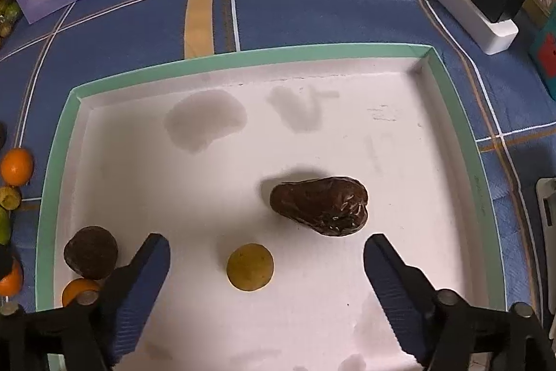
One statement says the round dark fruit at pixel (x=91, y=253) is right of the image centre; another says it is left. Which should be rejected, the first or the second? the first
Which direction should a lid resting on the round dark fruit at pixel (x=91, y=253) be shifted in the image to cover the small yellow fruit at pixel (x=251, y=264) instead, right or left? right
